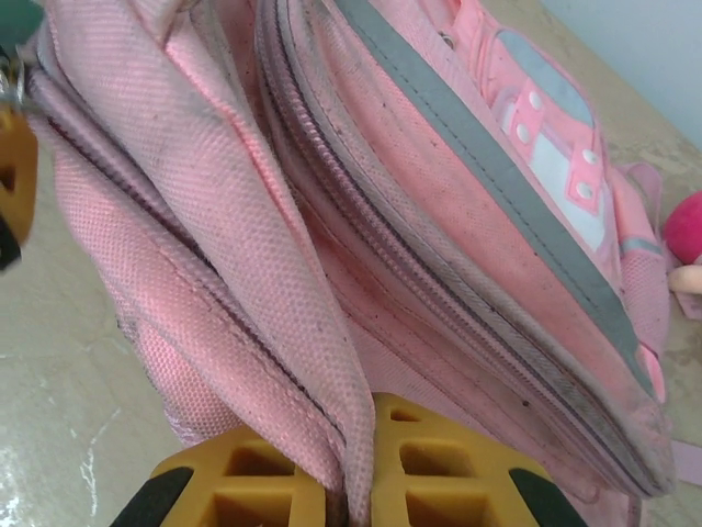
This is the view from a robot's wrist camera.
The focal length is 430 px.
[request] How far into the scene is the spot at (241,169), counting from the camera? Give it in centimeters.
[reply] 6.8cm.
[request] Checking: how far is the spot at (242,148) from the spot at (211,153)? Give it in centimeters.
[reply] 0.5cm.
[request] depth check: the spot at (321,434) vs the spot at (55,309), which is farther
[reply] The spot at (55,309).
